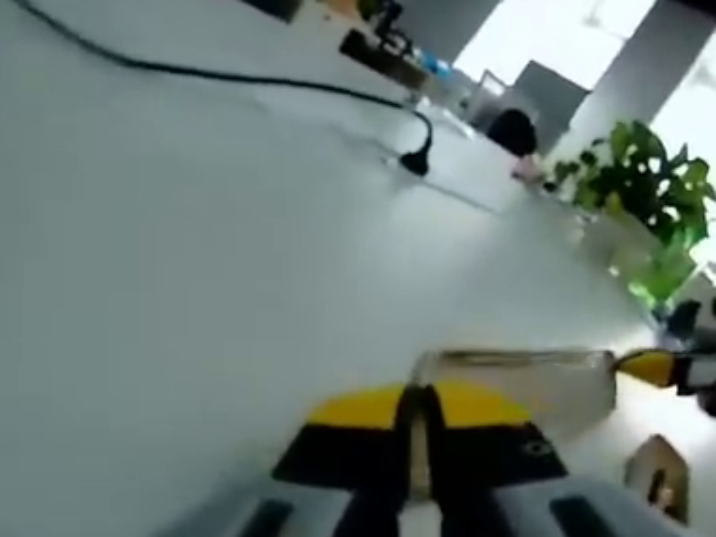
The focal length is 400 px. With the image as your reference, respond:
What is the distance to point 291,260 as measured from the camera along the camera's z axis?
0.201m

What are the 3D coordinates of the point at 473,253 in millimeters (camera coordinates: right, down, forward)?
(106, -13, 350)

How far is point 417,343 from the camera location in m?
0.208

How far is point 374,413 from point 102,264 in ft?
0.371

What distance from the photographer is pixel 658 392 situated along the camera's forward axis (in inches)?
13.64

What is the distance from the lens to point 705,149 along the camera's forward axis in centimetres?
165.1

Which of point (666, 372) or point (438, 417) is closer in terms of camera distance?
point (438, 417)

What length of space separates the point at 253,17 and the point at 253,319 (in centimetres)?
67.2

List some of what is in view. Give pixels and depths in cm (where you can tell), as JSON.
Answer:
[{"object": "green plant", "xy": [635, 189], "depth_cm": 73.7}, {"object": "black cable", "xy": [225, 80]}, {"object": "translucent cream case lid", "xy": [515, 377], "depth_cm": 18.9}]

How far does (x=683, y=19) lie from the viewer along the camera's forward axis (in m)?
1.651

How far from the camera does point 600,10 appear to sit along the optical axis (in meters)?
2.304

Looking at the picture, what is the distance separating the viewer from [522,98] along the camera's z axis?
160.6cm

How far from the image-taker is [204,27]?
40.4cm

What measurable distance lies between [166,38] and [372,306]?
33.4 centimetres

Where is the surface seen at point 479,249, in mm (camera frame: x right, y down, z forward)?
(116, -17, 364)

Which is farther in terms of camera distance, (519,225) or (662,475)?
(519,225)

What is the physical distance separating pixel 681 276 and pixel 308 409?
0.876 m

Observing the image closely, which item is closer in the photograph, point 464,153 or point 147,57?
point 147,57
